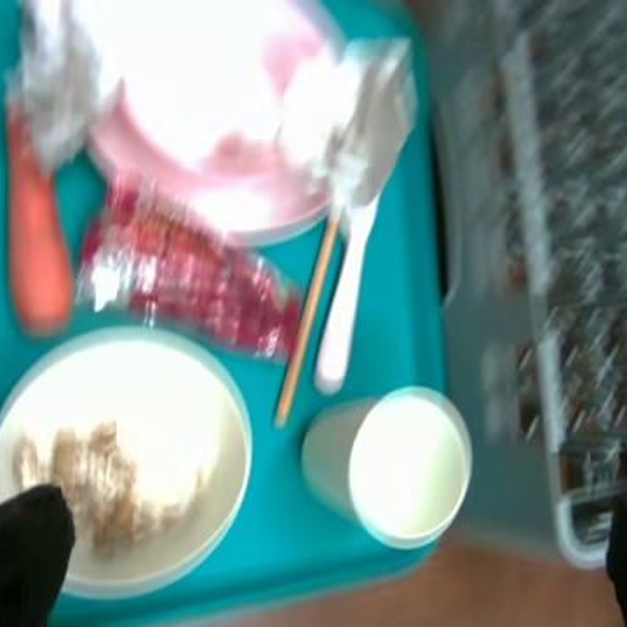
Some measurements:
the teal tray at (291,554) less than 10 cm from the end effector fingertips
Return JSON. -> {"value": false}
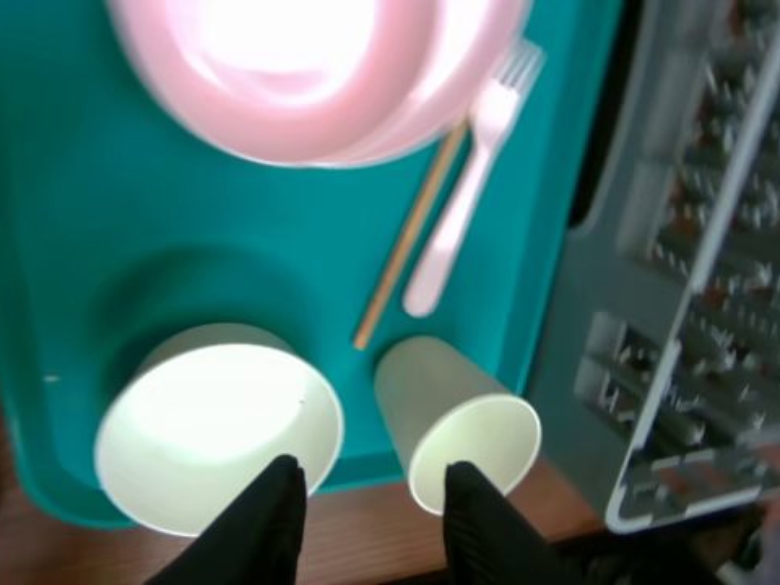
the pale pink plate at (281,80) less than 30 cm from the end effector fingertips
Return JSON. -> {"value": true}
